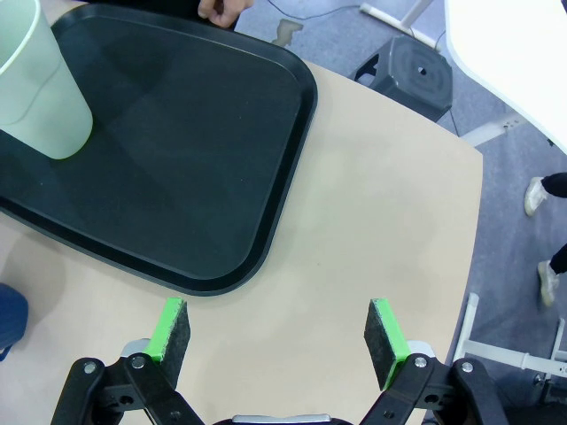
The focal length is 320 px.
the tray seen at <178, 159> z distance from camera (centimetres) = 28.8
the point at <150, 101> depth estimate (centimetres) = 28.8
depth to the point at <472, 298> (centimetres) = 123.1
